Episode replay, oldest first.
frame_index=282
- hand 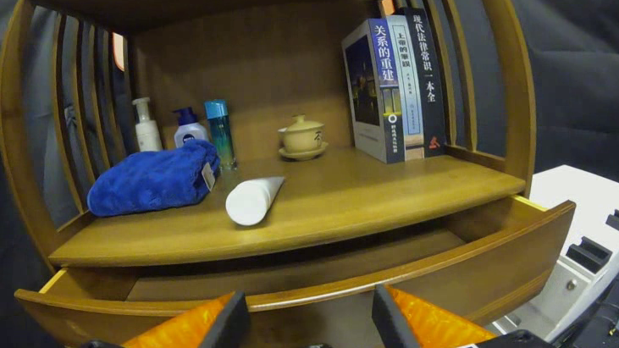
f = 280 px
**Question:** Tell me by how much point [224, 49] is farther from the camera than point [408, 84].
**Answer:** around 5.2 inches

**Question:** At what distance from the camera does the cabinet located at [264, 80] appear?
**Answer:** around 21.8 inches

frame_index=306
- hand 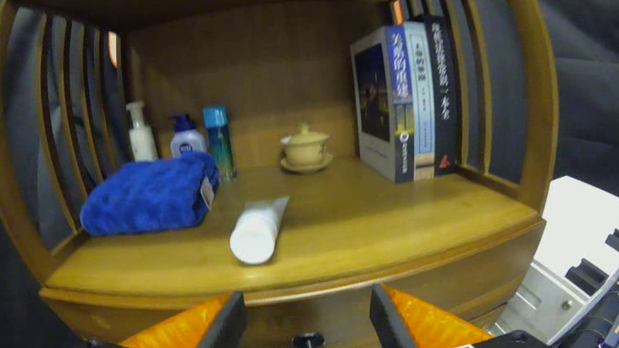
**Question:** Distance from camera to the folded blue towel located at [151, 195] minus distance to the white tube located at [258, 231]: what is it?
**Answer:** around 3.1 inches

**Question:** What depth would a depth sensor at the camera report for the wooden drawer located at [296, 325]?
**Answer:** around 8.3 inches

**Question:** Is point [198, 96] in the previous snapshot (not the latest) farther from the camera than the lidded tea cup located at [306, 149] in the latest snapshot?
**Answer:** yes

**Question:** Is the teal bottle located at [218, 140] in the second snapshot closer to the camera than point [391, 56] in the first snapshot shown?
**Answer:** no

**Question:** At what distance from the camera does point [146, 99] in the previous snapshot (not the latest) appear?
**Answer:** around 18.9 inches

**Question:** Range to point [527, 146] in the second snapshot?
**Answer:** around 9.7 inches

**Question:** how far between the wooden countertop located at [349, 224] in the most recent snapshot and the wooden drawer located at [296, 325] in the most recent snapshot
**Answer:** around 5.3 inches

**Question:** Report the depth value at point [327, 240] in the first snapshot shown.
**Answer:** around 9.4 inches

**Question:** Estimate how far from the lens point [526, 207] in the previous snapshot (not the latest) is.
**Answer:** around 9.3 inches

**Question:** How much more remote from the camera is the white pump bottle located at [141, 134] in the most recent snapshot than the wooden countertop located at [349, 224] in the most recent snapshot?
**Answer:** around 6.4 inches

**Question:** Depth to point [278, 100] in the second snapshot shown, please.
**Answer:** around 21.1 inches

